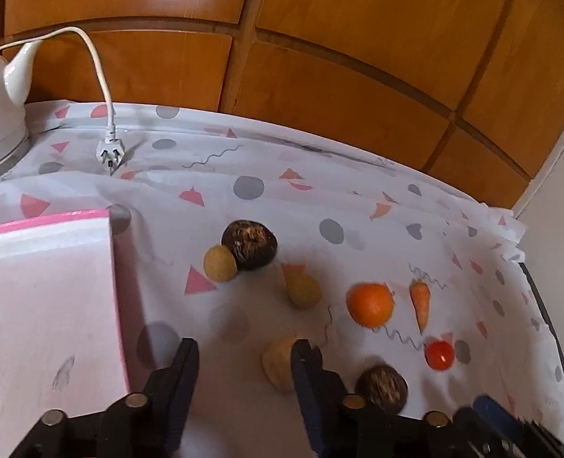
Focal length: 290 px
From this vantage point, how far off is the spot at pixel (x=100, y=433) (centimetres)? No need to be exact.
5 cm
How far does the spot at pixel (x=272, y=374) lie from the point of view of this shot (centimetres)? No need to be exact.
16 cm
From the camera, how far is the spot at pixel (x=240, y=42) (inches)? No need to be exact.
13 in
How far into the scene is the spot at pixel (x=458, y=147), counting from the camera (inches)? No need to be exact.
18 in
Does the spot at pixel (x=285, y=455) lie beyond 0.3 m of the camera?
no
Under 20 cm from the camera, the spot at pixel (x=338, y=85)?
no
